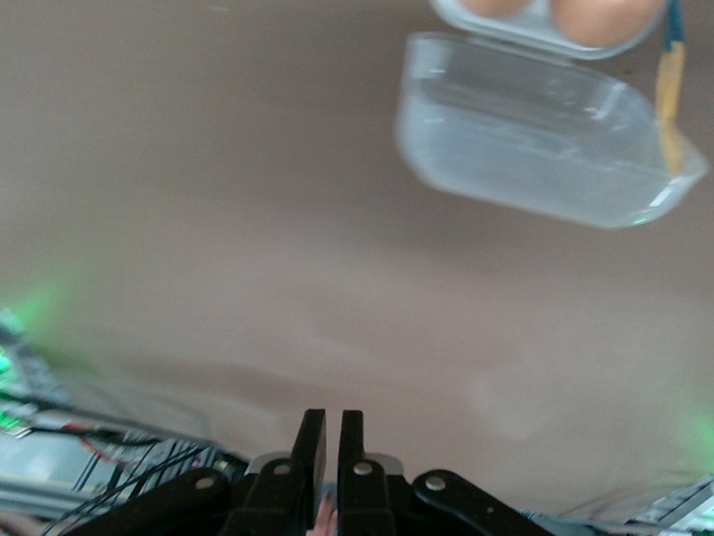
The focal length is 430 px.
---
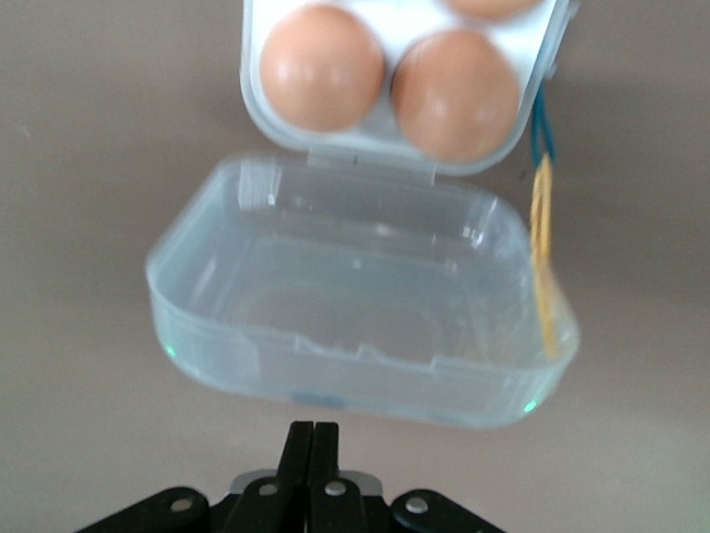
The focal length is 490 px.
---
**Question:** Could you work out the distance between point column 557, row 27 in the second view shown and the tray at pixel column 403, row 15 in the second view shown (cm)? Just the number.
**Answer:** 5.2

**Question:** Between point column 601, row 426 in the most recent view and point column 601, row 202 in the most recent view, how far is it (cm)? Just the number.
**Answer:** 16.0

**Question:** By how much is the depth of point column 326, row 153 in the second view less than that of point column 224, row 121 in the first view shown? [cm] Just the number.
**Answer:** 8.4

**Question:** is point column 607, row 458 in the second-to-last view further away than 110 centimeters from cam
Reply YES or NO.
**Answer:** NO

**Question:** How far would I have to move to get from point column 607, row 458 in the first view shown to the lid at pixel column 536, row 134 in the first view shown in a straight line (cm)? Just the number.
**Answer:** 45.8

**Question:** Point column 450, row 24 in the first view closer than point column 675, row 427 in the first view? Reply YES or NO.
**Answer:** YES

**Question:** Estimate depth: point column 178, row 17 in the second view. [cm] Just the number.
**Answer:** 19.3

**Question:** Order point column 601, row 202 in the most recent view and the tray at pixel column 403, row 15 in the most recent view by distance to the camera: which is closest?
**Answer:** tray at pixel column 403, row 15 in the most recent view

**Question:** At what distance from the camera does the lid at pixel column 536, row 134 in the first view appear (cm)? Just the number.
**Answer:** 24.0

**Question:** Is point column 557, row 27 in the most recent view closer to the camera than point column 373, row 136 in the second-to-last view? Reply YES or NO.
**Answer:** YES

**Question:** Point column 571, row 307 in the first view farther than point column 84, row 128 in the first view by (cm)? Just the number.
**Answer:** 6.0

